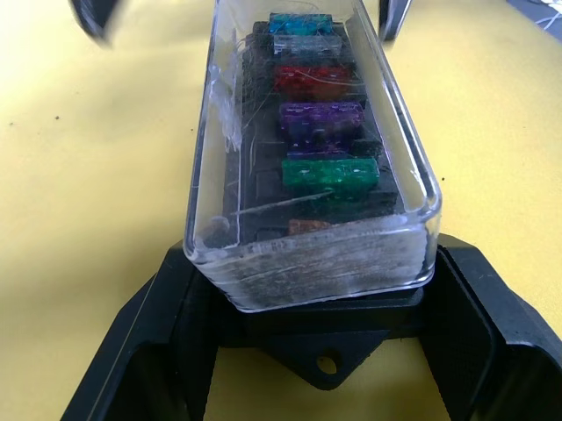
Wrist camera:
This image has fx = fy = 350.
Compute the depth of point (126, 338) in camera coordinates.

I'd say 5.8 centimeters.

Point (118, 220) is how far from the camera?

Around 11.7 centimeters.

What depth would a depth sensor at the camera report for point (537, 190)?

The depth is 11.1 centimeters.

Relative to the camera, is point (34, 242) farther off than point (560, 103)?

nope

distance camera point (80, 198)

About 12.5 centimeters.

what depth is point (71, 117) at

15.5 centimeters or so.

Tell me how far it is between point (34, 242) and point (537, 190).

I get 16.7 centimeters.

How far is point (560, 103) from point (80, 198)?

I'd say 19.2 centimeters.

